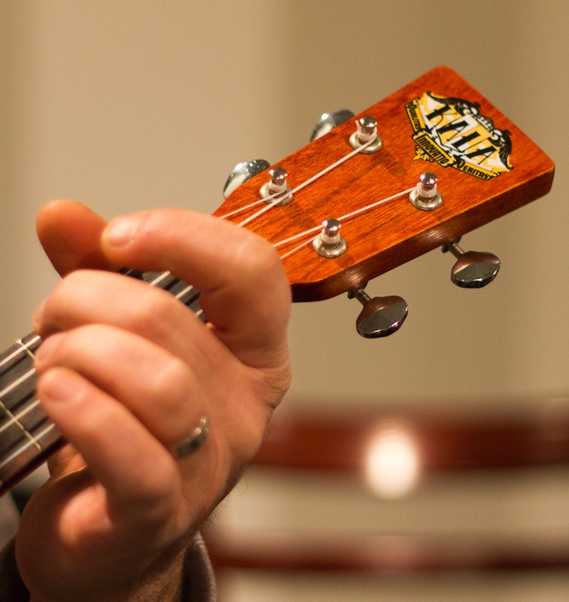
Between the white nylon string at (310, 180) and the silver ring at (193, 440), the one more in the foreground is the silver ring.
Between the spot at (129, 441) and the ukulele string at (278, 200), the one more in the foreground is the spot at (129, 441).
Between the wooden headstock at (407, 151) and the spot at (100, 342), the one more in the foreground is the spot at (100, 342).
The tuning peg at (472, 266) sits 43 cm from the camera.
The spot at (286, 201) sits 44 cm from the camera.
From the viewpoint of this photo, the spot at (451, 92) is 48 cm away.
The direct distance between the spot at (100, 342) and the silver ring at (193, 440) works out to 5 cm.
